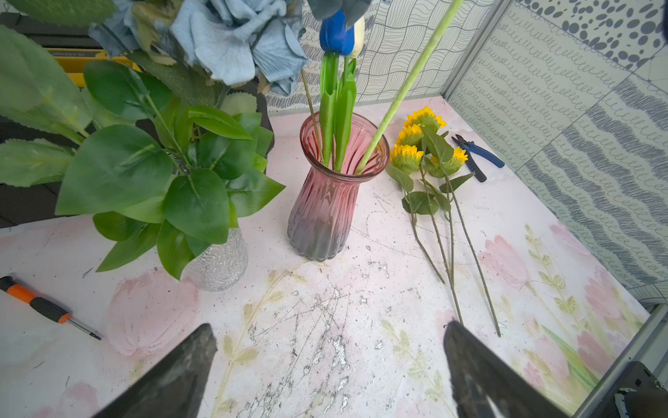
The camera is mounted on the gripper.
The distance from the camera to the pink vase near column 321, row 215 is 310 mm.
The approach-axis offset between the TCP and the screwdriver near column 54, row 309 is 138 mm.
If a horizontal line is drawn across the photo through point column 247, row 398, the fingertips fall above it.
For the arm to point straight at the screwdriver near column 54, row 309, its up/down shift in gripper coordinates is 150 mm down.
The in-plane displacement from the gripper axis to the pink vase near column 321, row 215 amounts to 11 mm to the left and 65 mm down.
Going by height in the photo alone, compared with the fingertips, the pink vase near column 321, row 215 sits higher.
